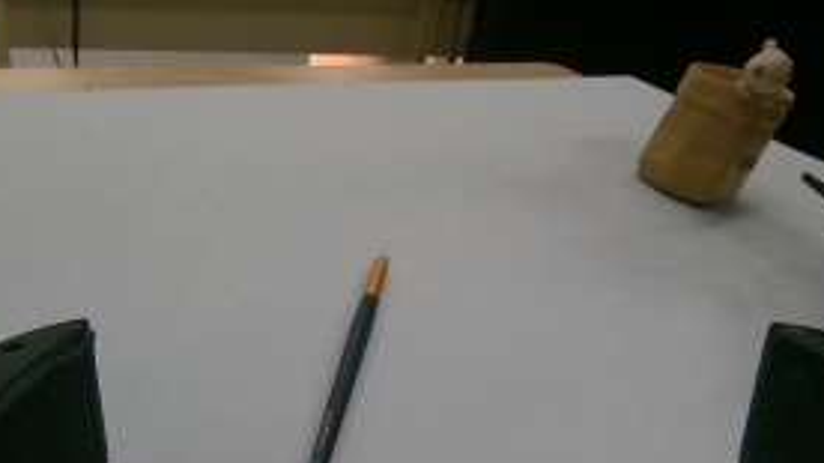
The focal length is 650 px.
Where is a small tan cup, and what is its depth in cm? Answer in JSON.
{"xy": [712, 132], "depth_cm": 41.7}
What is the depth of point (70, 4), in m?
1.366
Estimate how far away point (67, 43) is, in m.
1.413
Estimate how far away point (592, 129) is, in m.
0.531
